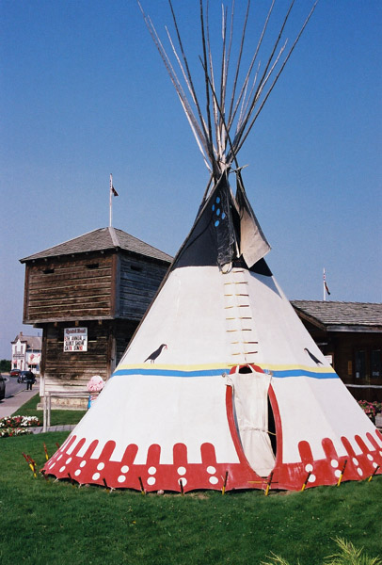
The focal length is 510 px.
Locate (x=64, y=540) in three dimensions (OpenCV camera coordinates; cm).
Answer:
(-129, 262, 523)

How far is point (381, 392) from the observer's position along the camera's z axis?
15875mm

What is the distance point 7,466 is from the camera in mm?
8906

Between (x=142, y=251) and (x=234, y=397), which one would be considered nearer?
(x=234, y=397)

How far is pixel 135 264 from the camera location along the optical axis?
913 inches

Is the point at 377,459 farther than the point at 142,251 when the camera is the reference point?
No

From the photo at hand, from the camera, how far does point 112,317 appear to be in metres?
21.7

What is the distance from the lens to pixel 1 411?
74.1ft

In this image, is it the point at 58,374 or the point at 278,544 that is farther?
the point at 58,374

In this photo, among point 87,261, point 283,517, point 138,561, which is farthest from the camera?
point 87,261

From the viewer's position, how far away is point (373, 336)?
1658 cm

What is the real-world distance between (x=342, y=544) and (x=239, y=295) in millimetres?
4148

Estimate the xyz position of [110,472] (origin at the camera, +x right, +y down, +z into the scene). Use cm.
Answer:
(-102, 241, 653)

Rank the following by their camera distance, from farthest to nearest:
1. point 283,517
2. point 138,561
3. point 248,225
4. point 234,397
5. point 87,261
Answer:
point 87,261 > point 248,225 > point 234,397 > point 283,517 > point 138,561

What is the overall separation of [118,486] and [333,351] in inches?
483

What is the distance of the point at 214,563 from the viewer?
4656 mm

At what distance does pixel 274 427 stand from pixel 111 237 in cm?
1733

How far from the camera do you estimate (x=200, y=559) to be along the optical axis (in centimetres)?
473

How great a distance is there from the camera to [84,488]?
262 inches

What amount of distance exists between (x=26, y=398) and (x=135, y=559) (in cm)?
2742

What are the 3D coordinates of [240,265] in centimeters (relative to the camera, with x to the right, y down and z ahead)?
(80, -28, 837)

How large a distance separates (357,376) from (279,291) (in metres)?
9.17

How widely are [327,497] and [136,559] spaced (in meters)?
2.57
